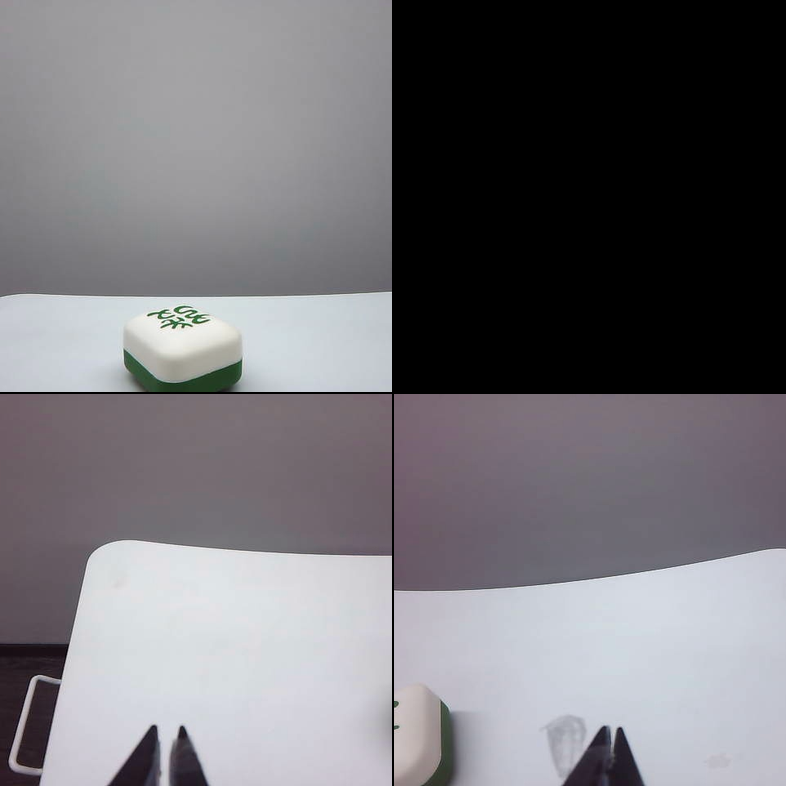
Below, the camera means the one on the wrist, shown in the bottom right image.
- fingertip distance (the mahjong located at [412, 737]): 281 millimeters.
